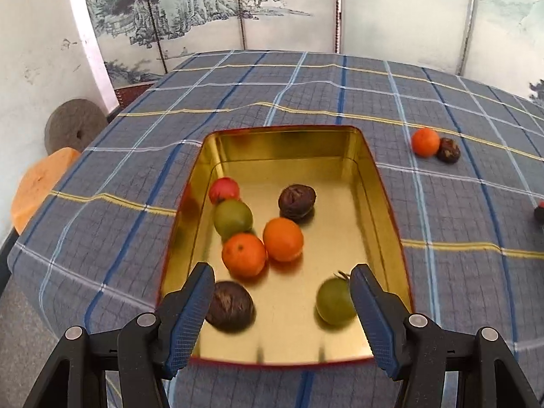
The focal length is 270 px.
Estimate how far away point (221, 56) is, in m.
0.63
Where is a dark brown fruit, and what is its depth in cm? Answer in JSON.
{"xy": [232, 309], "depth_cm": 17.8}
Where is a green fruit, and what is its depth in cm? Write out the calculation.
Pixel: (232, 218)
Edges: (214, 224), (250, 209)
Apparent size = √((250 - 214)² + (224 - 209)²) = 39 px
Real size ≈ 3.5 cm
Depth = focal length · real size / apparent size = 270 · 3.5 / 39 = 24.2 cm
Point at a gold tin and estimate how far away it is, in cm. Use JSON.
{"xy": [352, 228], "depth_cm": 24.8}
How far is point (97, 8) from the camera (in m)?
0.94
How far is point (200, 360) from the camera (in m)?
0.13
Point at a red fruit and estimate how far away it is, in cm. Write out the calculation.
Pixel: (225, 189)
Edges: (208, 192), (238, 186)
Apparent size = √((238 - 208)² + (192 - 186)²) = 31 px
Real size ≈ 3.0 cm
Depth = focal length · real size / apparent size = 270 · 3.0 / 31 = 26.1 cm
